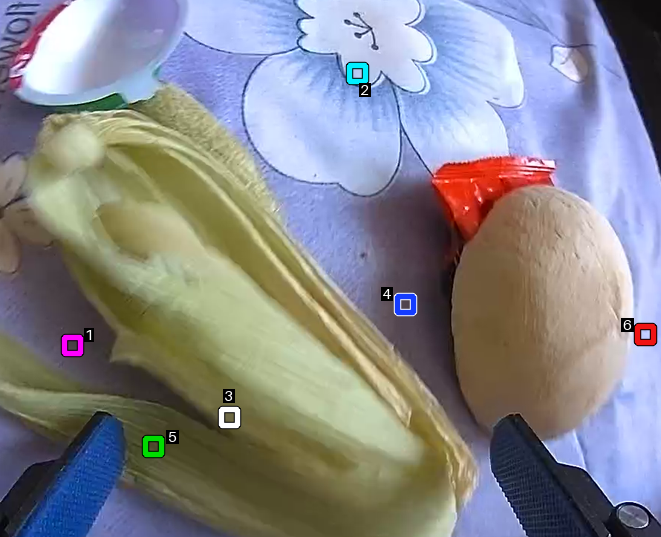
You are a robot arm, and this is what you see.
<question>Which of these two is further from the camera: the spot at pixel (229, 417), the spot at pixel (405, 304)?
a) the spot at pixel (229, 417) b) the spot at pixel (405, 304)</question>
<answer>b) the spot at pixel (405, 304)</answer>
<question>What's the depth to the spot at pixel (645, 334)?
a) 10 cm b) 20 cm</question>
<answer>b) 20 cm</answer>
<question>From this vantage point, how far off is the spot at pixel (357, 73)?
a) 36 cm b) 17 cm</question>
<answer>b) 17 cm</answer>
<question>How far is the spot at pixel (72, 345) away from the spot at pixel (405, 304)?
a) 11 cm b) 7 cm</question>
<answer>a) 11 cm</answer>
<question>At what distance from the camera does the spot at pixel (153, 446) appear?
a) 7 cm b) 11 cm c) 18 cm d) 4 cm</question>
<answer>b) 11 cm</answer>
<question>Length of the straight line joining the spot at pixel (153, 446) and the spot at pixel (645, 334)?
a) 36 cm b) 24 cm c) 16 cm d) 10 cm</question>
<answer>b) 24 cm</answer>
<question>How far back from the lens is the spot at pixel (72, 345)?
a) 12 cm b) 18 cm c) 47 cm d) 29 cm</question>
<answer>a) 12 cm</answer>
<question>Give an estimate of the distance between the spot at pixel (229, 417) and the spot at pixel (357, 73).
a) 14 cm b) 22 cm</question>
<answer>a) 14 cm</answer>
